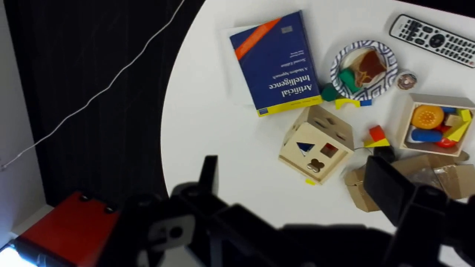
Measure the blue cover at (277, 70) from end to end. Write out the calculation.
True size ≈ 21.7 cm
Endpoints: (268, 31), (287, 109)
Size in pixels = √((287 - 268)² + (109 - 31)²) = 80 px
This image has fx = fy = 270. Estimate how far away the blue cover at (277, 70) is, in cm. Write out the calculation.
Depth = focal length · true size / size in pixels = 270 · 21.7 / 80 = 73.2 cm
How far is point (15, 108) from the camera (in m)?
2.481
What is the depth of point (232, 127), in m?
0.914
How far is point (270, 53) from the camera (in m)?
0.706
